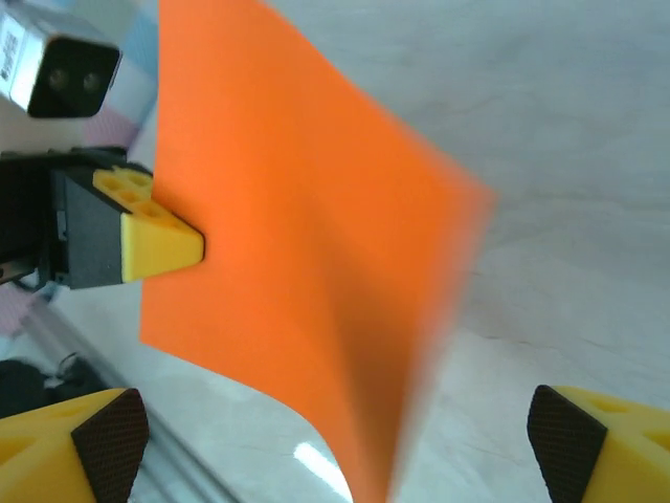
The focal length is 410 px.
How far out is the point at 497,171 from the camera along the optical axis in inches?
14.35

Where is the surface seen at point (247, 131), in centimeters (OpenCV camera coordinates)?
(-3.6, -5.2, 17.7)

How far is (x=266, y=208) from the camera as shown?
0.19m

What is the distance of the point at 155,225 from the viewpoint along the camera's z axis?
0.19 metres

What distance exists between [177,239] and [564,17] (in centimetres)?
40.4

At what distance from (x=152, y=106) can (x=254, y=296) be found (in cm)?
70.2

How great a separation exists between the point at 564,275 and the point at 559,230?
1.46 inches

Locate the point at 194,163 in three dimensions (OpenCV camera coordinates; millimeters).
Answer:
(-64, -42, 193)

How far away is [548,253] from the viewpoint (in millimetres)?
322

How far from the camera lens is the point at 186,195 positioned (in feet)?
0.66

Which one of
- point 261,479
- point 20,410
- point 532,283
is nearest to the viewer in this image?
point 532,283

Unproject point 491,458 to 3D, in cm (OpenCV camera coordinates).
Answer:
(11.7, 14.9, 29.7)

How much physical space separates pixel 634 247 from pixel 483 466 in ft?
0.63

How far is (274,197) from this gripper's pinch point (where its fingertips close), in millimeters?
111

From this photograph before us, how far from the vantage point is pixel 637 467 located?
61mm

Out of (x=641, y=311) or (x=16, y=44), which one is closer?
(x=16, y=44)

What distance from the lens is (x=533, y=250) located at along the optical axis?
1.076 ft

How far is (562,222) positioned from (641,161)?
0.07 meters

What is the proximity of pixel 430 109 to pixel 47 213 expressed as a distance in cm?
35.2

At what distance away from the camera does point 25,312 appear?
717 millimetres

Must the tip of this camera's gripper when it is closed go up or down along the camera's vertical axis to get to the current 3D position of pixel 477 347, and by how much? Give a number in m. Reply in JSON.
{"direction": "down", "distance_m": 0.040}

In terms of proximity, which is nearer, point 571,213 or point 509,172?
point 571,213

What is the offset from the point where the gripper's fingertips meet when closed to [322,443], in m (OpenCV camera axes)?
(-0.008, 0.135, 0.273)

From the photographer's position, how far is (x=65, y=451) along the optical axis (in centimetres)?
6.7

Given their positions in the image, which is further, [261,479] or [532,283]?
[261,479]

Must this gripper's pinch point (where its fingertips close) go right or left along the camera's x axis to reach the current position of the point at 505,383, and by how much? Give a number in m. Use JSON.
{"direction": "right", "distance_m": 0.130}

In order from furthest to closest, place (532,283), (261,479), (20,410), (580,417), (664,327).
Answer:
(20,410) > (261,479) > (532,283) > (664,327) > (580,417)
